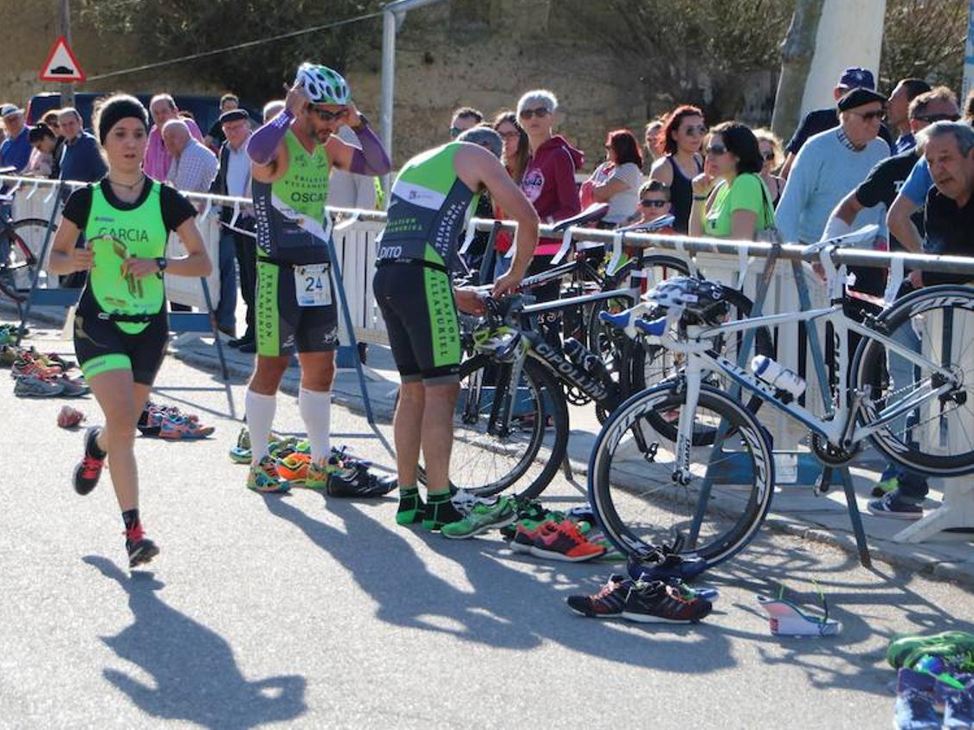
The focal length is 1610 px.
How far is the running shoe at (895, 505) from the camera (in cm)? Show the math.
Opposite edges: (867, 503), (923, 508)
True span across the view: about 26.4 cm
Span in the image = sqrt((923 - 867)^2 + (508 - 503)^2) = 56 px
Depth = focal length * true span / span in the image = 1610 * 26.4 / 56 = 759.0 cm
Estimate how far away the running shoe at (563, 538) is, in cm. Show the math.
Opposite edges: (533, 540), (607, 548)
True span across the view: about 31.9 cm
Span in the image = sqrt((607 - 533)^2 + (548 - 540)^2) = 74 px
Depth = focal length * true span / span in the image = 1610 * 31.9 / 74 = 694.0 cm
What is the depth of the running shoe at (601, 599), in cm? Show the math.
Opposite edges: (572, 610), (634, 581)
True span across the view: about 25.5 cm
Span in the image = sqrt((634 - 572)^2 + (610 - 581)^2) = 68 px
Depth = focal length * true span / span in the image = 1610 * 25.5 / 68 = 603.8 cm
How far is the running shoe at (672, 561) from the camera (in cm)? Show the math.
Opposite edges: (628, 561), (708, 567)
True span across the view: about 32.3 cm
Span in the image = sqrt((708 - 628)^2 + (567 - 561)^2) = 80 px
Depth = focal length * true span / span in the image = 1610 * 32.3 / 80 = 650.0 cm
